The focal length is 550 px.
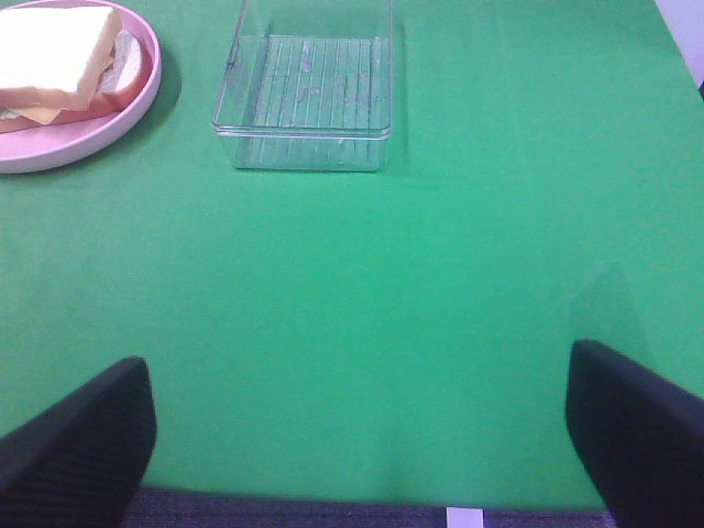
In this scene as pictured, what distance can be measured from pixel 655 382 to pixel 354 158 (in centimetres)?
34.2

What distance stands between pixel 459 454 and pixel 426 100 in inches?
11.50

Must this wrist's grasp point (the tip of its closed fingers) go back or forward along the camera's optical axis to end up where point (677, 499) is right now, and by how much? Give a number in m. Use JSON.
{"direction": "back", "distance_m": 0.035}

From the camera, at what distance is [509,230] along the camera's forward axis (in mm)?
399

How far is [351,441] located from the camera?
31.6 cm

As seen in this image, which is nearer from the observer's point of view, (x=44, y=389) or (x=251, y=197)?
(x=44, y=389)

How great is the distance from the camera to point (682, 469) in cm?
8.4

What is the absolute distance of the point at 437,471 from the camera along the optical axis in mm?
307

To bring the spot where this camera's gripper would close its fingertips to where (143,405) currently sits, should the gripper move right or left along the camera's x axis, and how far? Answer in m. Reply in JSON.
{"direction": "left", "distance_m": 0.043}

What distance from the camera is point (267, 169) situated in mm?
431

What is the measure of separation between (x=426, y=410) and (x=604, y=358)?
0.761 ft

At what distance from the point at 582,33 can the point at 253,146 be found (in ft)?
1.103

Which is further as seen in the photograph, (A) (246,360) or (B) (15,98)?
(B) (15,98)

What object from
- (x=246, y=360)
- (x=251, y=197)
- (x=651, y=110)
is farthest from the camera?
(x=651, y=110)

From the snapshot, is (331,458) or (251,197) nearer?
(331,458)

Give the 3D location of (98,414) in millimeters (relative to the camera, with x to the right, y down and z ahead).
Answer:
(-44, 29, 96)

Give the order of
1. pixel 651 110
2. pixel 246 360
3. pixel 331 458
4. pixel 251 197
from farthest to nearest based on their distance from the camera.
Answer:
pixel 651 110 > pixel 251 197 > pixel 246 360 > pixel 331 458

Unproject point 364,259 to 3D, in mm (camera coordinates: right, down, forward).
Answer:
(9, 10, 386)

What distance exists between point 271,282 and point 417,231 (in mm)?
111

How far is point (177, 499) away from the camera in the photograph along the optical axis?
29.9 centimetres

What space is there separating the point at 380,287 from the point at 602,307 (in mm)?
146

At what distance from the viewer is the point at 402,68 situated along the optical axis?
498 millimetres

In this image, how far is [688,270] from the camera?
1.247 feet

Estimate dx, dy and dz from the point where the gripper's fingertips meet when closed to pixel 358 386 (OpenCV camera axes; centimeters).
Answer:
(0.4, 5.5, 21.4)

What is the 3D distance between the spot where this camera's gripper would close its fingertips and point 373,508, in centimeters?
20.8

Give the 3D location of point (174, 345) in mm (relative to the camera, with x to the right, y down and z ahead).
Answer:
(-112, 64, 349)

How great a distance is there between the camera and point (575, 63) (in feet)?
1.643
